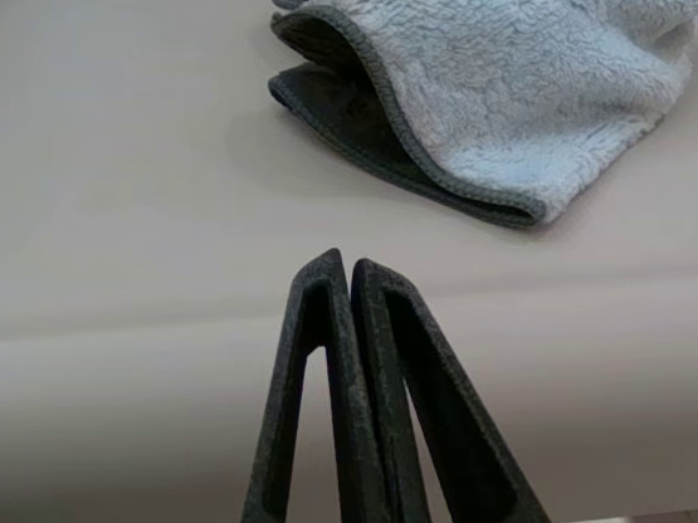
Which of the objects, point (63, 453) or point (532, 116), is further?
point (532, 116)

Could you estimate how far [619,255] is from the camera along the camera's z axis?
0.24 m

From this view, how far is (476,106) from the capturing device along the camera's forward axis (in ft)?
0.83

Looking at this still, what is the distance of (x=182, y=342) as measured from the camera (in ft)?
0.69

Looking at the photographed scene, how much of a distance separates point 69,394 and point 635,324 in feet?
0.48

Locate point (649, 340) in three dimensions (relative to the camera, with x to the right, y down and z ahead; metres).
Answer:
(0.078, 0.021, 0.215)

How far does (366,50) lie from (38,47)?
0.548 feet

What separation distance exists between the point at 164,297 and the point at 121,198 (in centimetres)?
5.2

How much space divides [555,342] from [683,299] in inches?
1.51

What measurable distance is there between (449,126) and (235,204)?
7.1 cm

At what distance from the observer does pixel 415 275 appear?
23.4cm

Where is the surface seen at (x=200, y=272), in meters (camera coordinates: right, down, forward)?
(-0.044, 0.003, 0.236)

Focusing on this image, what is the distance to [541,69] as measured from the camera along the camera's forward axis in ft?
0.83

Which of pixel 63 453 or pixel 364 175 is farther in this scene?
pixel 364 175

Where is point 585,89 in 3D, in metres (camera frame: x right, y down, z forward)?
(0.073, -0.053, 0.259)

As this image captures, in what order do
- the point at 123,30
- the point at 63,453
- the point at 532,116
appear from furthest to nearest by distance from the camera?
the point at 123,30
the point at 532,116
the point at 63,453

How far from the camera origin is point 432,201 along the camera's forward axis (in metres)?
0.26

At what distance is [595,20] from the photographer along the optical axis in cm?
25.8

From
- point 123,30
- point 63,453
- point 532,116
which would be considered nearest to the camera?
point 63,453

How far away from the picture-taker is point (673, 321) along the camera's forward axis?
21.8 cm

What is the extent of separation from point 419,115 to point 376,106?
3.1cm

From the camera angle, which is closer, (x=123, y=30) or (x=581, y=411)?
(x=581, y=411)

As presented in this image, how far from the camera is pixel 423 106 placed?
0.25 m
